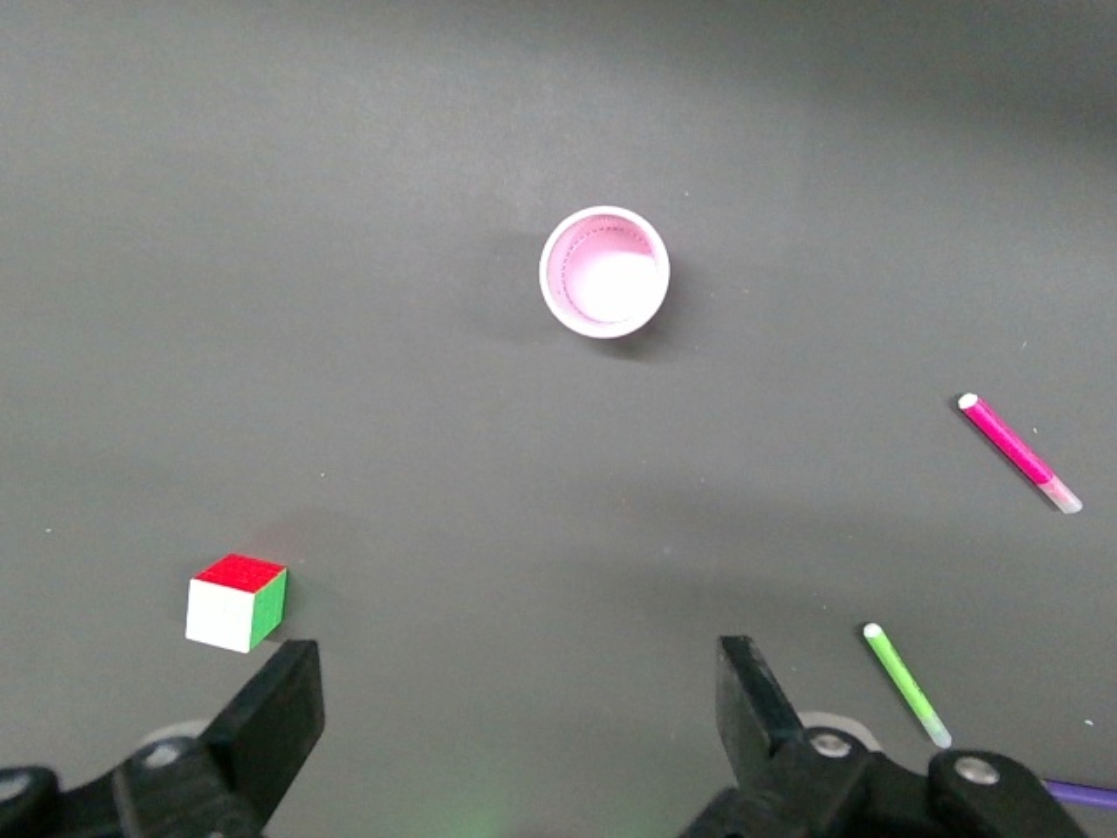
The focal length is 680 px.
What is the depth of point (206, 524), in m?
0.645
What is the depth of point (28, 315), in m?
0.625
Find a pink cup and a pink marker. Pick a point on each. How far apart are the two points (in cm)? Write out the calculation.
Pink cup: at (606, 273), depth ≈ 54.7 cm
Pink marker: at (1021, 451), depth ≈ 53.9 cm
Offset in the image plane ≈ 36.3 cm
Depth offset = 54.7 − 53.9 = 0.8 cm
Straight-line distance = √(offset in the image plane² + depth offset²) = √(36.3² + 0.8²) = 36.3 cm
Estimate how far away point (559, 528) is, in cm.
60.6
